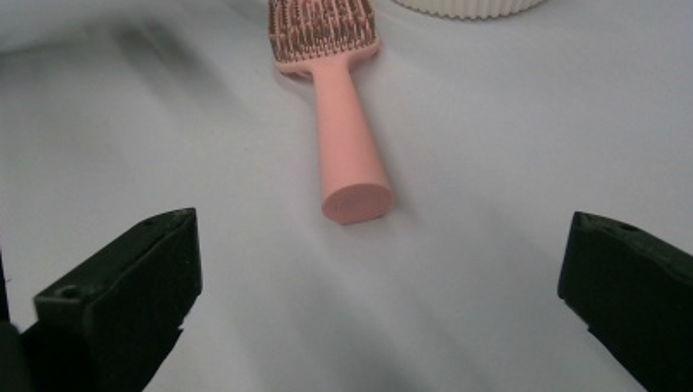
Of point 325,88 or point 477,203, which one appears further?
point 325,88

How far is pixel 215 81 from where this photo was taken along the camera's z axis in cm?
25.3

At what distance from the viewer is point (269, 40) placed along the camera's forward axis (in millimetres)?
276

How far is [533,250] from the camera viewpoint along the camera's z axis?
0.500 ft

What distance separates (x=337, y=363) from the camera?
13.6cm

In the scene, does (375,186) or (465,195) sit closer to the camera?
(375,186)

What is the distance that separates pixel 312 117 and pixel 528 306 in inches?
5.77

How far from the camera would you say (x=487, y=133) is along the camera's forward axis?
0.636 ft

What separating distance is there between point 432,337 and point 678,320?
82 mm

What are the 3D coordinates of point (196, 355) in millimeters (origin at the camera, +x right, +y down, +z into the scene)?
(-58, 62, 144)

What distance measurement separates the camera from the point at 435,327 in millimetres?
140

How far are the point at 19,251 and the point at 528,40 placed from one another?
0.312m

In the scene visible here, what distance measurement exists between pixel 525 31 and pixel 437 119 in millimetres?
100

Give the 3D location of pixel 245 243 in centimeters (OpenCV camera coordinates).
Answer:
(-4.7, 2.2, 17.3)

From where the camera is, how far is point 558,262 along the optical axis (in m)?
0.148

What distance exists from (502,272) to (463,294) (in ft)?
0.062

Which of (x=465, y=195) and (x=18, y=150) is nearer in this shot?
(x=465, y=195)

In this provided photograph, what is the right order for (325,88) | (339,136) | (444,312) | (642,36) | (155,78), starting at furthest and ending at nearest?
1. (155,78)
2. (642,36)
3. (325,88)
4. (339,136)
5. (444,312)

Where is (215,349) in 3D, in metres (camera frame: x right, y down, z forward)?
(-0.051, 0.060, 0.144)

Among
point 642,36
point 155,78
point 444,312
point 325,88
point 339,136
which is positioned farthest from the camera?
point 155,78

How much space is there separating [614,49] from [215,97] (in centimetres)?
24.6

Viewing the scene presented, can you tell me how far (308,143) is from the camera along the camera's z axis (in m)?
0.206

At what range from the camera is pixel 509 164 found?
180mm
